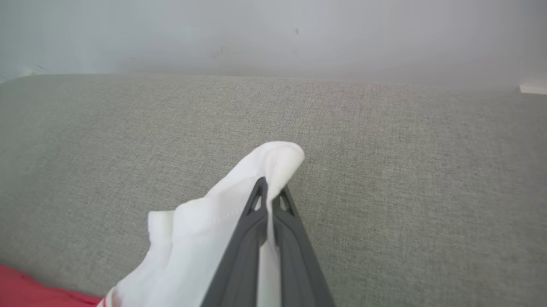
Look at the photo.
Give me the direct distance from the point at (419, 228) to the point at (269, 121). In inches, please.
approx. 5.5 in
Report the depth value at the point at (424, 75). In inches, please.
approx. 15.8 in
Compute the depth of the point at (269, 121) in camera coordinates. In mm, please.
approx. 195 mm
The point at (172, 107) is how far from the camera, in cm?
approx. 22.6 cm
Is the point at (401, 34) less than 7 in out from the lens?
no
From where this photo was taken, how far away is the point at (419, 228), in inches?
approx. 5.3 in
